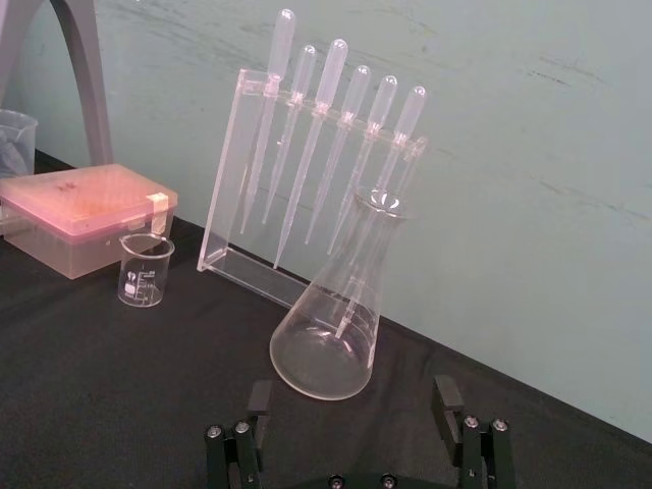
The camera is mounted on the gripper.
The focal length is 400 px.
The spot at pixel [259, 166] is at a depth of 14.8 inches.
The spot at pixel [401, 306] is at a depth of 27.5 inches.
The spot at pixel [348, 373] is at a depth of 12.1 inches.
